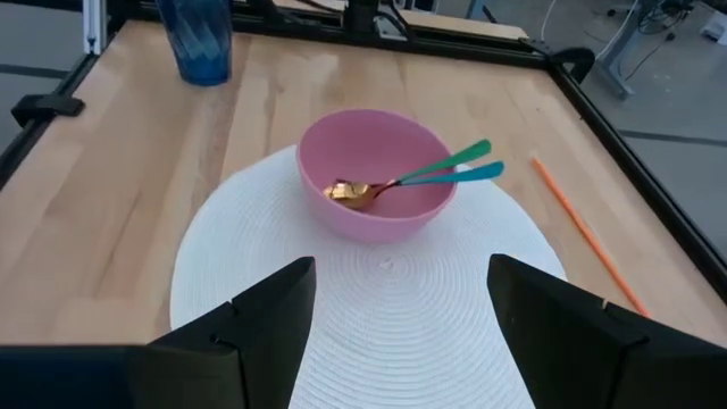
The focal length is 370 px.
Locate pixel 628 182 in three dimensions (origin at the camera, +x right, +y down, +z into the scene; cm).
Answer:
(36.6, -3.4, 50.6)

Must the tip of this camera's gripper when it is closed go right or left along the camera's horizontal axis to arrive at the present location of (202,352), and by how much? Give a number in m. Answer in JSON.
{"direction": "left", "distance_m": 0.033}

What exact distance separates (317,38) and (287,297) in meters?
0.61

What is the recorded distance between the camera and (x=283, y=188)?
1.274 ft

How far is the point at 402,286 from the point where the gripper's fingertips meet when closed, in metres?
0.23

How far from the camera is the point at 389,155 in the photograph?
1.314 ft

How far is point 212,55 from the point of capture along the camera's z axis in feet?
1.50

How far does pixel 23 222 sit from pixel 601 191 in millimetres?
631

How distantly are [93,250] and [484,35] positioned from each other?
705 mm

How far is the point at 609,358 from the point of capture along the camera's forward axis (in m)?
0.06

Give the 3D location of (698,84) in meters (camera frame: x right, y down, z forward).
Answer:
(2.746, -1.007, 3.003)

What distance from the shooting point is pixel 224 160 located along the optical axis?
401 millimetres

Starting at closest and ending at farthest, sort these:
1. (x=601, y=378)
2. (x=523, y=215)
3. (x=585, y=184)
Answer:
1. (x=601, y=378)
2. (x=523, y=215)
3. (x=585, y=184)

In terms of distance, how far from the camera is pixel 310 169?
360mm

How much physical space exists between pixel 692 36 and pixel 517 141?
4847 mm

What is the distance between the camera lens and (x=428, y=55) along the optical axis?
0.65 meters

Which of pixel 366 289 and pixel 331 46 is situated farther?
pixel 331 46

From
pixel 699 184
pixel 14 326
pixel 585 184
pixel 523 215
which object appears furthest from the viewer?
pixel 699 184

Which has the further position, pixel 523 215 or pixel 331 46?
pixel 331 46

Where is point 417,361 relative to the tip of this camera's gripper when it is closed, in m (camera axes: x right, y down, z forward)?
(0.031, 0.106, 0.185)

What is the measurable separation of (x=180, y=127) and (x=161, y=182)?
0.09 meters

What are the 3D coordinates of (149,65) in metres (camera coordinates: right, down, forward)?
(-0.291, -0.190, 0.489)

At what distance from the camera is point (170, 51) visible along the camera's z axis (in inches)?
20.41

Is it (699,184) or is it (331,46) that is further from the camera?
(699,184)

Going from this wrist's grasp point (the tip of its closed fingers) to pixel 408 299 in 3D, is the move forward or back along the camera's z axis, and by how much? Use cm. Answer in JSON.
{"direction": "forward", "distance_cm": 22.0}

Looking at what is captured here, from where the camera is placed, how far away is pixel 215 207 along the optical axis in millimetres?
357

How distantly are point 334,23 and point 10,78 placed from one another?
183.9 centimetres
